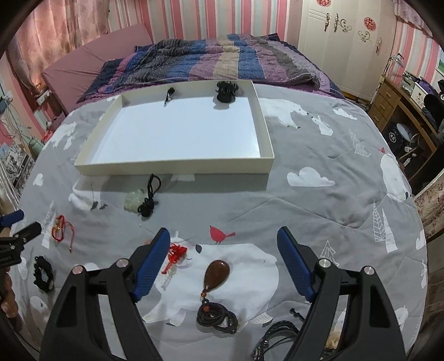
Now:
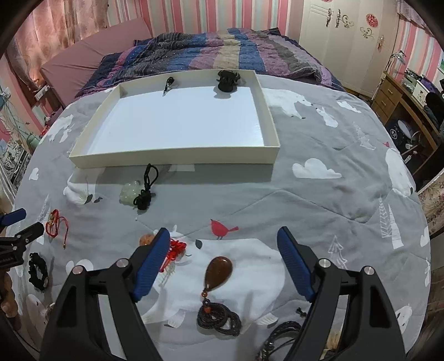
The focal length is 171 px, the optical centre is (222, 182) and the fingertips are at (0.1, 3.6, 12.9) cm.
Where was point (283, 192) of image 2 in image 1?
[278, 200]
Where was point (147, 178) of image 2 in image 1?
[150, 187]
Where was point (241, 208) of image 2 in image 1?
[238, 215]
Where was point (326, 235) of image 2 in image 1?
[319, 240]
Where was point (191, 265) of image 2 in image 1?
[192, 268]
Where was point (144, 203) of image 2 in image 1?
[148, 210]
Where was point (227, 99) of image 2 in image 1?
[225, 110]
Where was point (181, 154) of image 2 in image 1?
[182, 165]
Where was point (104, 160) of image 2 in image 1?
[108, 169]
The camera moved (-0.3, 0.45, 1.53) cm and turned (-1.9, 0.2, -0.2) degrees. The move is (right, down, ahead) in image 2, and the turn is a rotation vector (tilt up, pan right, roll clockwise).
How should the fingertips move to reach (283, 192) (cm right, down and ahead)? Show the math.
In image 1: (278, 200)
Lens distortion: small
With the camera's turn undone = (278, 200) rotated by (1.9, -0.2, 0.2) degrees = (277, 194)
Shift in x = 277 - 283 = -6 px, too small to triangulate
Depth by eye ≈ 20.1 cm
Right of the camera ≈ 7.5 cm
Down from the camera ≈ 1.2 cm
From the fingertips = (right, down, depth) - fingertips = (7.5, 1.2, 20.1) - (0.1, 3.6, 12.9) = (7.4, -2.4, 7.2) cm
Between the fingers? no
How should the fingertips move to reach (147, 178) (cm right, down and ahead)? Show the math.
In image 1: (150, 187)
Lens distortion: small
With the camera's turn undone = (150, 187) rotated by (1.9, -0.2, 0.2) degrees = (149, 181)
Shift in y = 181 - 178 = 3 px, too small to triangulate
Depth by eye ≈ 19.8 cm
Right of the camera ≈ -9.3 cm
Down from the camera ≈ -0.5 cm
From the fingertips = (right, down, depth) - fingertips = (-9.3, -0.5, 19.8) - (0.1, 3.6, 12.9) = (-9.4, -4.1, 6.9) cm
Between the fingers? no
